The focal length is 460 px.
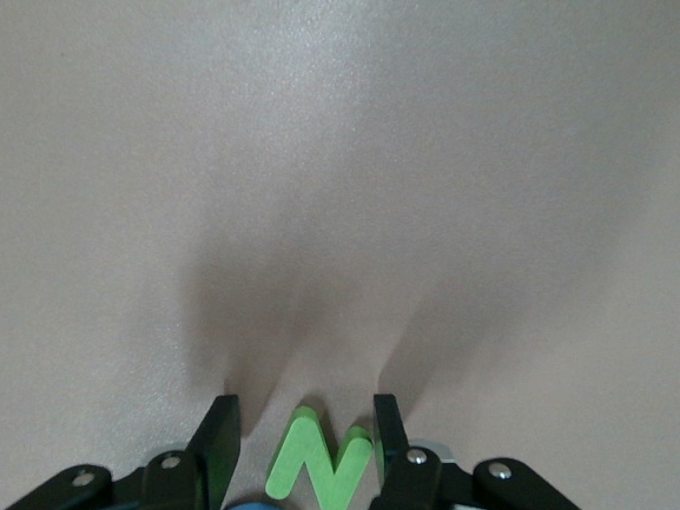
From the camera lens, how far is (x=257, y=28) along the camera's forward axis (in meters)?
0.144

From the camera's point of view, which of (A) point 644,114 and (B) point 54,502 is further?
(A) point 644,114

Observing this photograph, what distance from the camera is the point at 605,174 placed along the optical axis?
0.155m

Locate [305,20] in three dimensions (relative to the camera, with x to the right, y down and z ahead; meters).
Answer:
(-0.011, -0.075, 0.145)

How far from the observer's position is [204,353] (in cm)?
15.7

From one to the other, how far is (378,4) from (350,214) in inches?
2.68

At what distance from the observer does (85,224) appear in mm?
150

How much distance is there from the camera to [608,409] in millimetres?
165

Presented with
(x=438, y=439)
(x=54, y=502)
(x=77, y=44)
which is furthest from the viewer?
(x=438, y=439)

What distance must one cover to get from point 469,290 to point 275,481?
93mm

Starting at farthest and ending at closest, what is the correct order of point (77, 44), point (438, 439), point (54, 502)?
point (438, 439), point (77, 44), point (54, 502)

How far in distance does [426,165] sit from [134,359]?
0.392 ft

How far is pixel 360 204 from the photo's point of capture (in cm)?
15.3

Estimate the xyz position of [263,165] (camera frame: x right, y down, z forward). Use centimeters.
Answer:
(-2.5, -2.9, 15.0)

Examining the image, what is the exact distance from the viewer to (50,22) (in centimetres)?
14.1

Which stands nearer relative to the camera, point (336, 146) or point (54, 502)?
point (54, 502)

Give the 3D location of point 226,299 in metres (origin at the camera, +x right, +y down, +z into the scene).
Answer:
(-0.038, 0.015, 0.155)

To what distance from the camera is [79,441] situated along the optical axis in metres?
0.159

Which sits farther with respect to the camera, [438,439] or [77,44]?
[438,439]

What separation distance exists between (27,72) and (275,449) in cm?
15.0

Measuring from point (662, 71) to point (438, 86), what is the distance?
0.247ft

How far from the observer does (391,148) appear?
151 mm

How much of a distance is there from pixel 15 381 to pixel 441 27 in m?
0.187
